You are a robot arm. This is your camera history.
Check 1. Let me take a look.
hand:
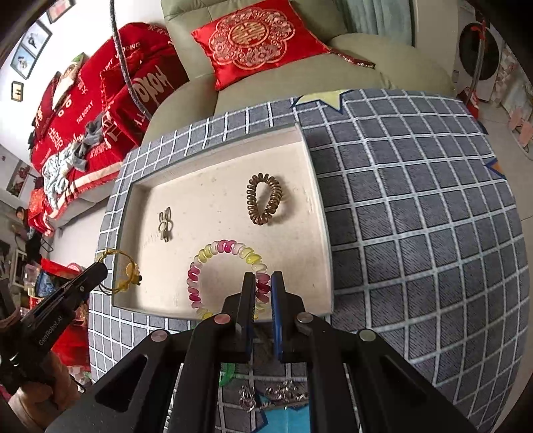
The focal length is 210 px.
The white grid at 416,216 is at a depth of 17.2 cm.
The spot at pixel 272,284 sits 10.7 cm from the camera.
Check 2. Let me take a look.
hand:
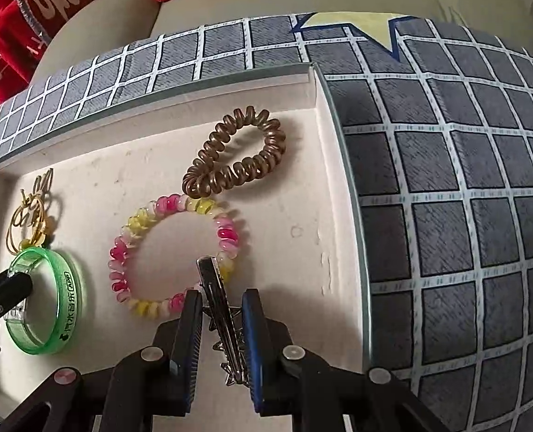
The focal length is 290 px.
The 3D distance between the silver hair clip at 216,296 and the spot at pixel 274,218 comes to 4.7 cm.
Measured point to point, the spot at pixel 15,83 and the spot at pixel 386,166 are 87.9 cm apart.
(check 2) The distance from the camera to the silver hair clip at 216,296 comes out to 12.1 cm.
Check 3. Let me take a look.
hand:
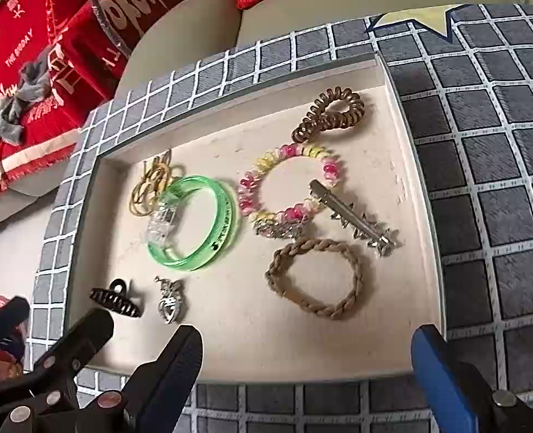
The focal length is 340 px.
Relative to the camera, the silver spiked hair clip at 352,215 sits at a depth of 19.9 cm.
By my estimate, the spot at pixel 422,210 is 17.3 cm from the camera.
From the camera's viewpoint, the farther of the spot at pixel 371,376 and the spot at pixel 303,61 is the spot at pixel 303,61.
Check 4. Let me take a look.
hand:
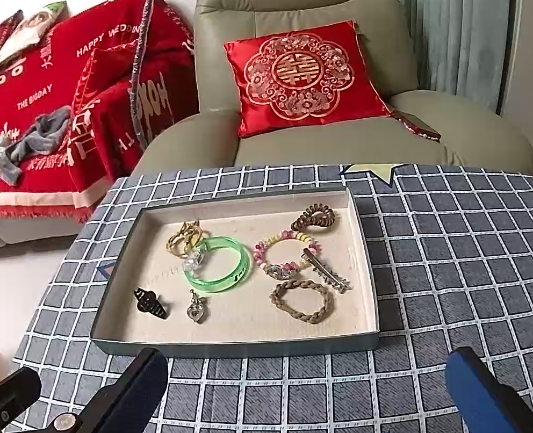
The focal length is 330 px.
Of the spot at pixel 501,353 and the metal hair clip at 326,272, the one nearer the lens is the spot at pixel 501,353.
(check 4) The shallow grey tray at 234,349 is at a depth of 27.9 cm.
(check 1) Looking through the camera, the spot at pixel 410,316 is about 14.4 cm away.
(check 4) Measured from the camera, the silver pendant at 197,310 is 33.7 cm away.
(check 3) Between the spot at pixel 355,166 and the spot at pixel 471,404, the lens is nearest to the spot at pixel 471,404.
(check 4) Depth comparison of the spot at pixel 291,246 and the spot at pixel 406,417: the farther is the spot at pixel 291,246.
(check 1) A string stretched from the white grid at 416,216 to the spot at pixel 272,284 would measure 17.7 cm.
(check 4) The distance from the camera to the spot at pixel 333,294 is 33.1 cm.
